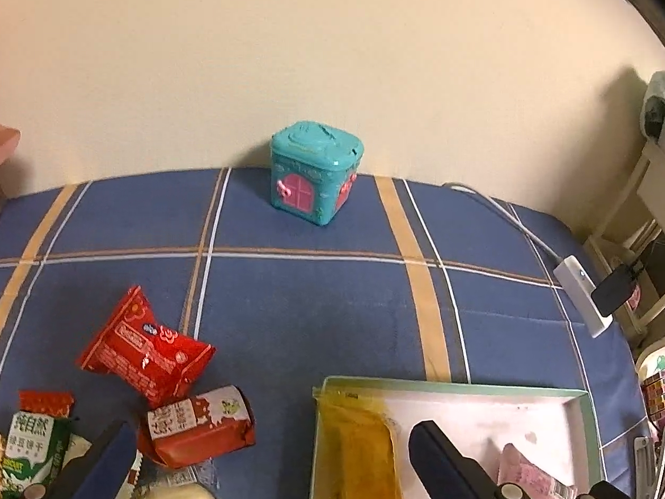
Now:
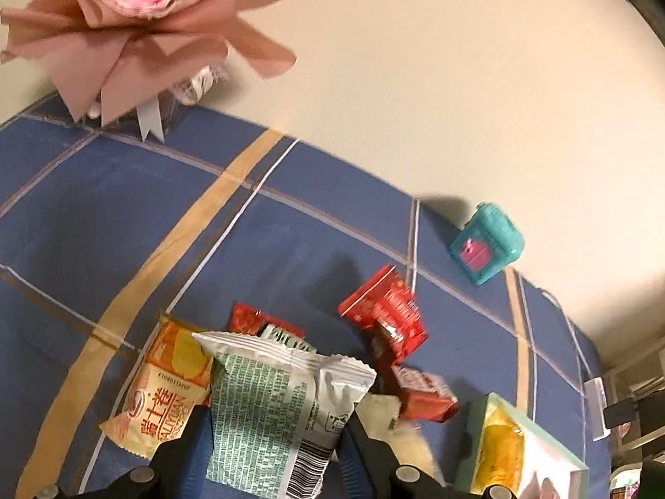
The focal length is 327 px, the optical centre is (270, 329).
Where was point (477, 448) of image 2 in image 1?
[314, 469]
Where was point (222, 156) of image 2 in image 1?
[20, 243]
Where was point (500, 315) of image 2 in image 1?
[366, 247]
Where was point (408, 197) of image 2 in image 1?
[215, 171]
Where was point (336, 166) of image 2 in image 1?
[126, 186]
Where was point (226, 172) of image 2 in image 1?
[22, 259]
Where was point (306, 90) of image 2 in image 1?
[70, 135]
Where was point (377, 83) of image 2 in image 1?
[117, 86]
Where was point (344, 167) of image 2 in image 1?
[136, 182]
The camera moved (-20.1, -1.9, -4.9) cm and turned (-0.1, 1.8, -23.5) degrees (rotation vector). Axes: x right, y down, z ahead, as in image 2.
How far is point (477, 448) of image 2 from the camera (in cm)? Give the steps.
Match in image 1: (314, 469)
Lens distortion: too large to triangulate
Estimated depth ≈ 23.5 cm
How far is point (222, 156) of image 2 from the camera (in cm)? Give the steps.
Match in image 1: (20, 243)
Lens distortion: too large to triangulate
Estimated depth ≈ 35.8 cm
